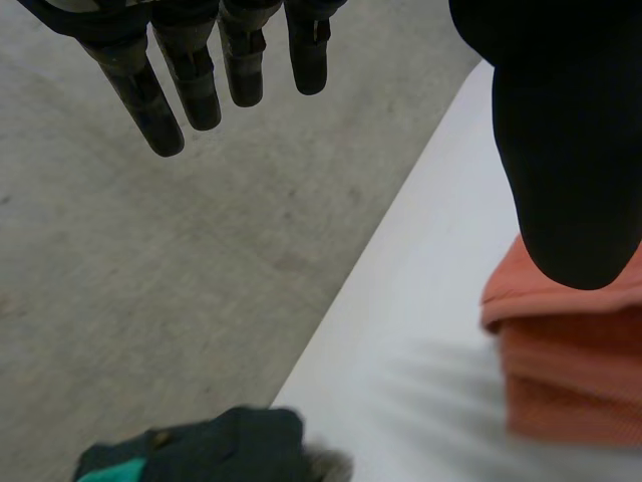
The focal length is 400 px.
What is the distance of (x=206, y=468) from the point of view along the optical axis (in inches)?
12.28

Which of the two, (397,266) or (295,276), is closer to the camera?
(397,266)

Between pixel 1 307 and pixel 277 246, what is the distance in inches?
15.49

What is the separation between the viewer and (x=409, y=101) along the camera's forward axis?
32.06 inches

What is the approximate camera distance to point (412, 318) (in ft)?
1.39

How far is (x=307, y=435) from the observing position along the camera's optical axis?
0.46 meters

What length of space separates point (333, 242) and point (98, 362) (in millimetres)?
410

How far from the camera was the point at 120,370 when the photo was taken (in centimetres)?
56.6

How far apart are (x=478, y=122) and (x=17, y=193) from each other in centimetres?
69.6

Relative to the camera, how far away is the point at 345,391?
0.45m

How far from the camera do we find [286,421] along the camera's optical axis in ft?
1.17

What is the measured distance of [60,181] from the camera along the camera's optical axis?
1.871 ft

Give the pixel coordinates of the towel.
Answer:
(572, 373)

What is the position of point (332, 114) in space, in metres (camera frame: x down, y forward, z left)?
(-0.245, 0.746, -0.020)

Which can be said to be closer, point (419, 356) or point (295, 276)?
point (419, 356)

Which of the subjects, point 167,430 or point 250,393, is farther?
point 250,393

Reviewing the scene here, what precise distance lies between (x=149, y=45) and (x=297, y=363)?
575 millimetres

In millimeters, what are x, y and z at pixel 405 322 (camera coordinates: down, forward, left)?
(86, 430, -91)
